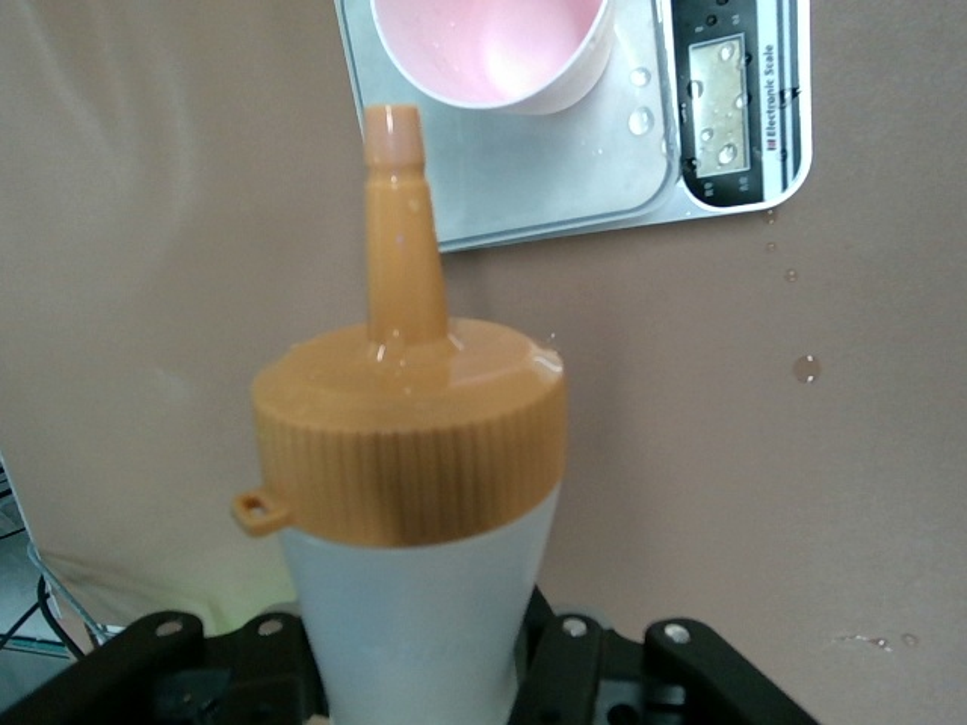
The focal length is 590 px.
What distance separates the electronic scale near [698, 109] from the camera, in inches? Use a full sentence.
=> The photo places the electronic scale near [698, 109] at a depth of 9.8 inches.
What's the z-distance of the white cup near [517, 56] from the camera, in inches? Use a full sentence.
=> From the viewpoint of this photo, the white cup near [517, 56] is 10.1 inches away.
